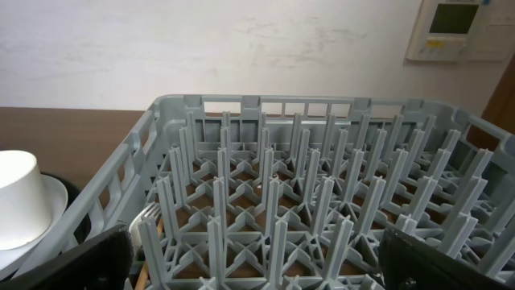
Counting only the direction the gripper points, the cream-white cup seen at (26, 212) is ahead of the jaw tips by 12.6 centimetres.
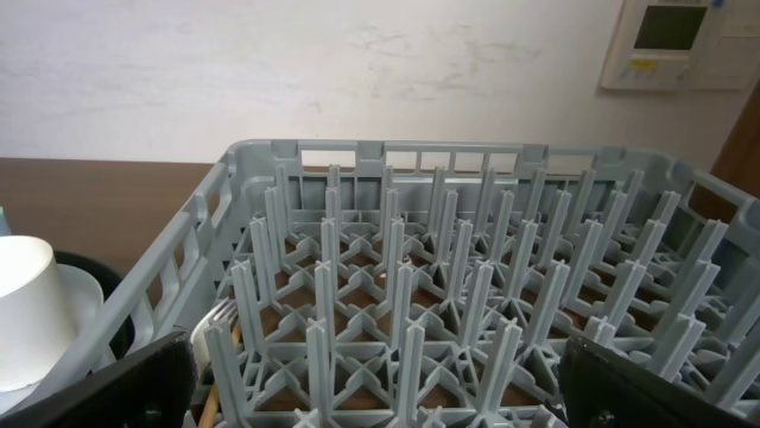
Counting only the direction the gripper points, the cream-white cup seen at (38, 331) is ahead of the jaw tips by 12.3 centimetres.
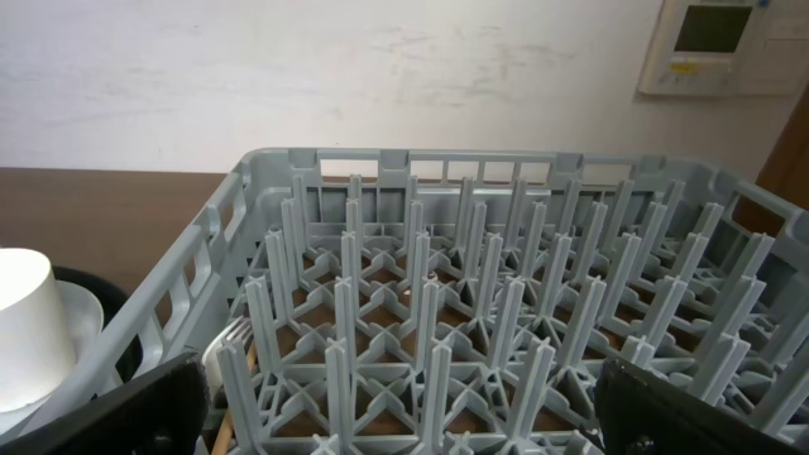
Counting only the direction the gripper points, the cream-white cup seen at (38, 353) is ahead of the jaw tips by 12.2 centimetres.
